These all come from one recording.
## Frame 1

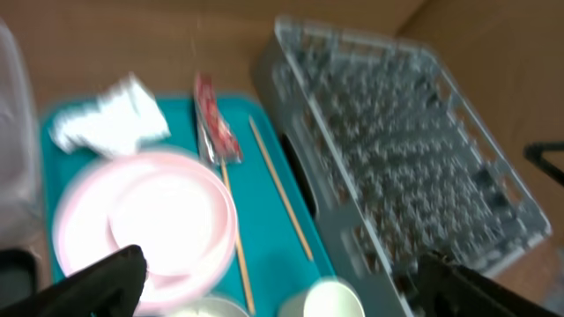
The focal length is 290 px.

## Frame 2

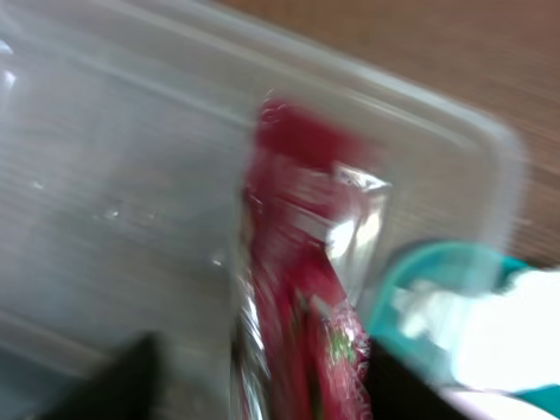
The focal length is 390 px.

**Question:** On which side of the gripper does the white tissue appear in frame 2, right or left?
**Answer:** right

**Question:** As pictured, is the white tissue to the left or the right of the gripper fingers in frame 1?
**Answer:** left

